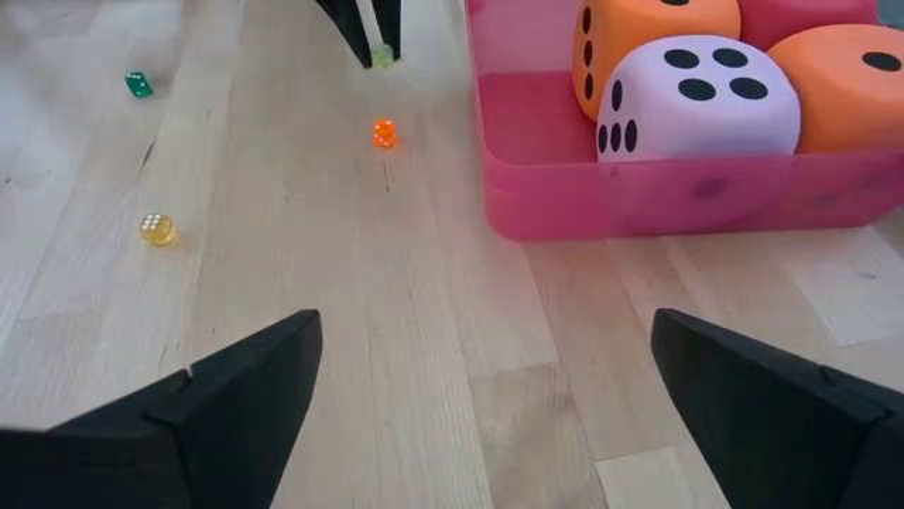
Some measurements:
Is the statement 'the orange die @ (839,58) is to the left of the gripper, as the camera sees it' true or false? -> false
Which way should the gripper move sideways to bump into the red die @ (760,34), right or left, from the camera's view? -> right
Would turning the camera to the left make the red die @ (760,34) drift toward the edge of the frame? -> yes
